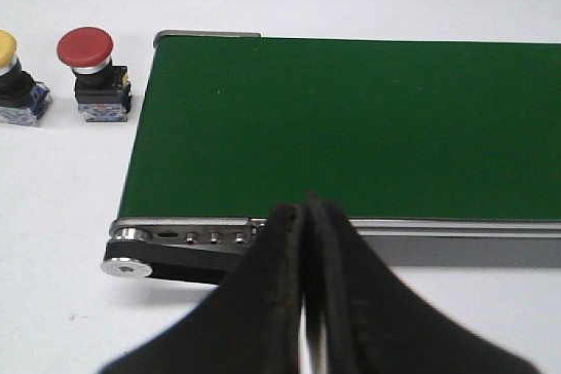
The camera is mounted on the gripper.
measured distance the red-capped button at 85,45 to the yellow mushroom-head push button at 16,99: 3.0 inches.
